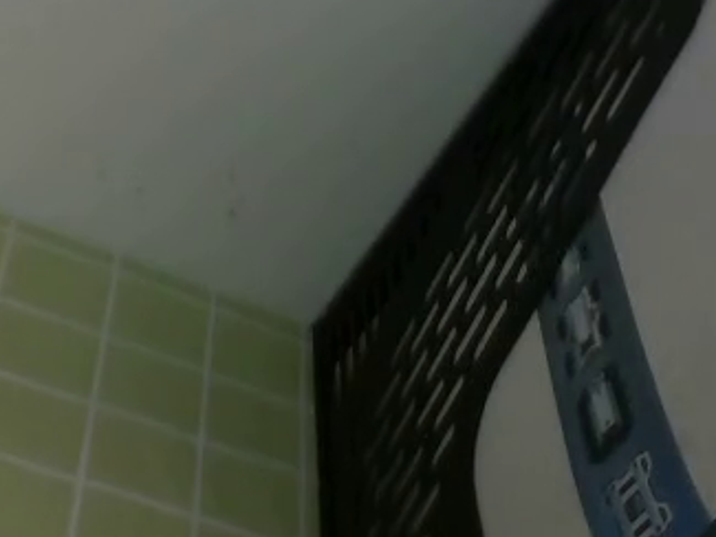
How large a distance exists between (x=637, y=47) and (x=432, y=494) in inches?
7.15

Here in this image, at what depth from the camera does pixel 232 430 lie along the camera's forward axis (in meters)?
0.593

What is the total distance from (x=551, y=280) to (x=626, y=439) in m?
0.088

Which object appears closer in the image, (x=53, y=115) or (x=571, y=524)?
(x=571, y=524)

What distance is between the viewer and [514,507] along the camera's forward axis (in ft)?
1.486

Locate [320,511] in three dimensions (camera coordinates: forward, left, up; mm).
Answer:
(583, 16, -107)

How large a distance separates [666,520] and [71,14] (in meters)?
0.321

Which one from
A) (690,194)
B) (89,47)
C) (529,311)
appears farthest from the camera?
(89,47)

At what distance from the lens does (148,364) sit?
23.44 inches

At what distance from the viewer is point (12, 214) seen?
24.34 inches

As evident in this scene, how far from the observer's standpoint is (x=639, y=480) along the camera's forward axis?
15.51 inches

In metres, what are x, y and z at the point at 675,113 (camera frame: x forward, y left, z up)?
(0.440, -0.104, 0.051)

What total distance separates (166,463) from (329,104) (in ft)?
0.559

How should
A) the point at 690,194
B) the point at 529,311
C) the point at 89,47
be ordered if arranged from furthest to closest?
1. the point at 89,47
2. the point at 529,311
3. the point at 690,194

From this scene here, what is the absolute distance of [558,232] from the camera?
0.486 metres

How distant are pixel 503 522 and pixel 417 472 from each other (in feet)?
0.232

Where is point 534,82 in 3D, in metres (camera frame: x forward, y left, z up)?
(0.544, -0.072, 0.076)

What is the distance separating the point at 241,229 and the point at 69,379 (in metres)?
0.115

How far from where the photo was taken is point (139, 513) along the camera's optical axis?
0.532 m

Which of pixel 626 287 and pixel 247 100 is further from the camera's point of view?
pixel 247 100

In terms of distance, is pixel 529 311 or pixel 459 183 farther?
pixel 459 183

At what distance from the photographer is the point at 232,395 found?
609 mm

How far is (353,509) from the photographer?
0.560 metres
